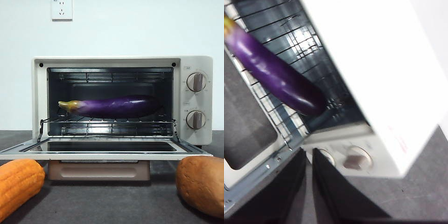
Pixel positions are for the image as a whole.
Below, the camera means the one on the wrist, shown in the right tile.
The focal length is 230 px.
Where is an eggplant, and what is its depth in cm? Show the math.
Location: (270, 72)
Opposite edges: (254, 77), (273, 53)
Span in the image = √((273 - 254)² + (77 - 53)²) = 31 px
Physical span ≈ 4.1 cm
Distance from the camera = focal length × physical span / span in the image = 230 × 4.1 / 31 = 30.4 cm
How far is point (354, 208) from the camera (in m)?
0.069
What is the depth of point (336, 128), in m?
0.330
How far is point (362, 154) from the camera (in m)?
0.301
